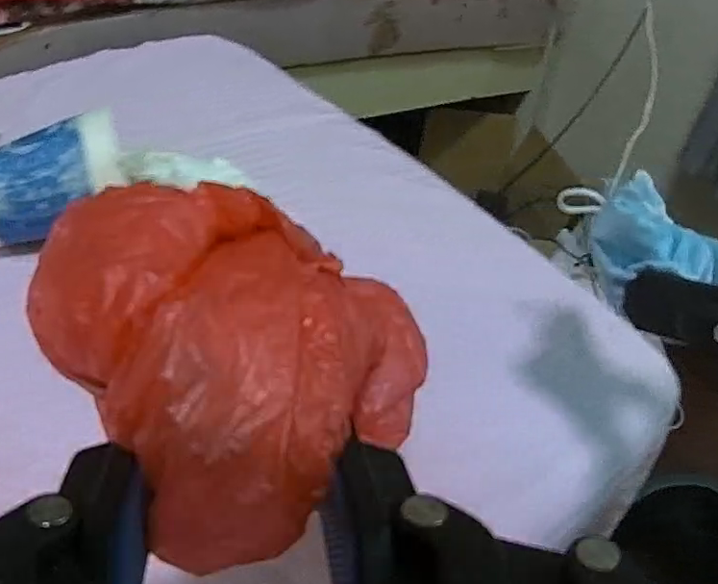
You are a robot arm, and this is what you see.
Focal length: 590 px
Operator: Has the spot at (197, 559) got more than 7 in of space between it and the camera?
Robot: no
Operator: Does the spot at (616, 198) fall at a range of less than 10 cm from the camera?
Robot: no
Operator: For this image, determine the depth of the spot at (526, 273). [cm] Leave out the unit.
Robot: 33
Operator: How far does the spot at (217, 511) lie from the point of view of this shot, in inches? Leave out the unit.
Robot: 3
